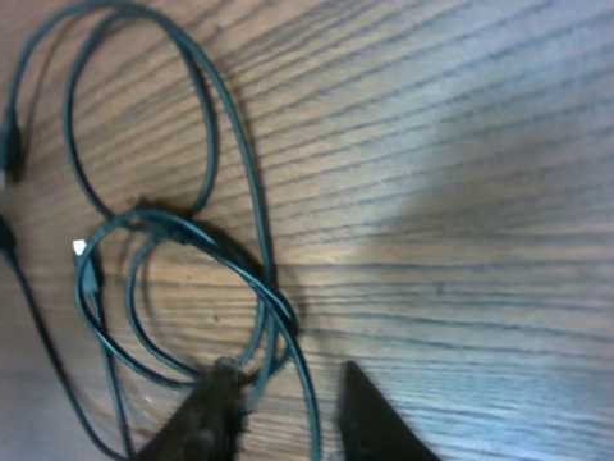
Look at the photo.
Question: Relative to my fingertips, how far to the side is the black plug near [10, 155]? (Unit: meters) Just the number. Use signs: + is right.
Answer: -0.167

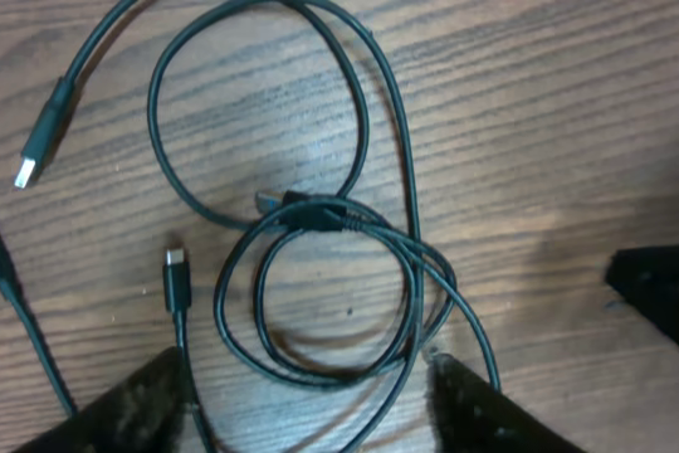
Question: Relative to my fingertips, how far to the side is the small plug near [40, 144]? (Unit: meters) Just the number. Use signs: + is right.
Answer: -0.113

